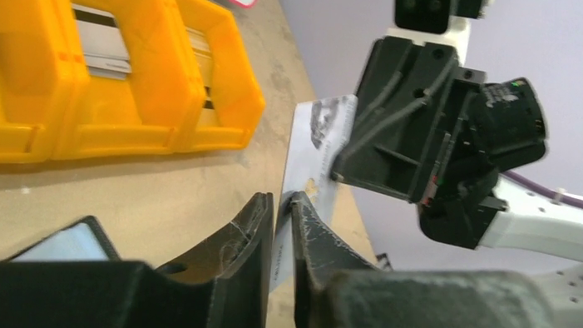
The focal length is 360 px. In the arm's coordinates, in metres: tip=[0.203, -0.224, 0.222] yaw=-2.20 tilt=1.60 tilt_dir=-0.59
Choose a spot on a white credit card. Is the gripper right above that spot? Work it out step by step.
White credit card: pixel (323, 117)
Spot straight below the gripper: (281, 200)
Error right in the image ≈ -0.009 m (as if seen from straight overhead; perspective puts the point's pixel right of the landing spot)
Error up in the image ≈ 0.024 m
Image right, in the arm's axes = (cos(yaw), sin(yaw)) = (cos(-2.20), sin(-2.20)) = (-0.589, -0.808)
Image up, in the arm's axes = (-sin(yaw), cos(yaw)) = (0.808, -0.589)
Move = error right · image right + error up · image up = -0.009 · (-0.589, -0.808) + 0.024 · (0.808, -0.589) = (0.025, -0.007) m
Goal = tip + move = (0.203, -0.224) + (0.025, -0.007) = (0.228, -0.231) m
Length of the move = √(0.025² + (-0.007)²) = 0.026 m
Lined up (within 0.02 m)? 0.026 ≥ 0.02, so no
